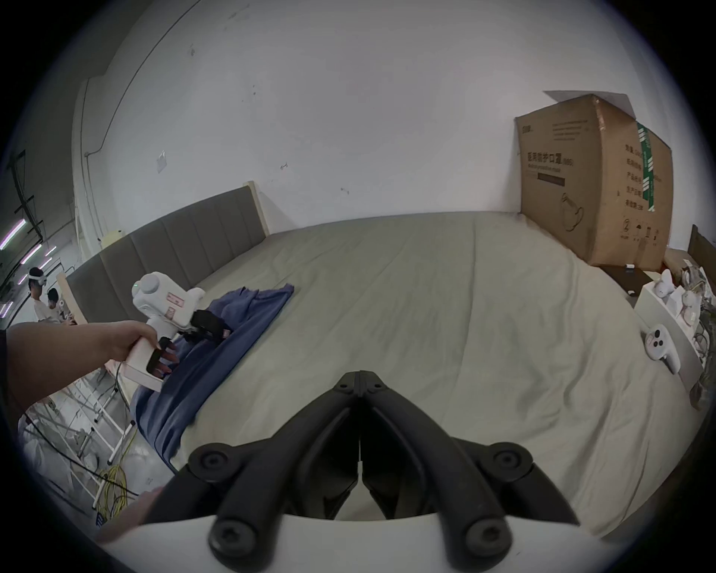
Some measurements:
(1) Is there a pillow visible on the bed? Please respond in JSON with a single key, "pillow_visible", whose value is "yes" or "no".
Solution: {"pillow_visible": "no"}
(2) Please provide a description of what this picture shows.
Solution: The picture shows a bed with a plain grey-green sheet and a padded grey headboard, on which a person's hand holds a white device with a black gripper over a dark blue cloth, while a large cardboard box stands against the white wall on the right.
(3) Tell me how far into the scene the spot at pixel [460, 364] sits, measured from the camera. Answer in millimetres.
Solution: It's 255 millimetres away.
(4) Which object lies further away from the lens, the spot at pixel [279, 275] or the spot at pixel [359, 272]?
Solution: The spot at pixel [279, 275] is further away.
(5) What's the camera depth reading for the green bedsheet at [445, 309], in millimetres?
Solution: 359 millimetres.
(6) In this picture, how far from the camera is the spot at pixel [172, 309], in millimetres?
Solution: Maybe 277 millimetres.
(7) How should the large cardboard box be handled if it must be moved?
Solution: It should be supported from beneath with both hands, as it is bulky.
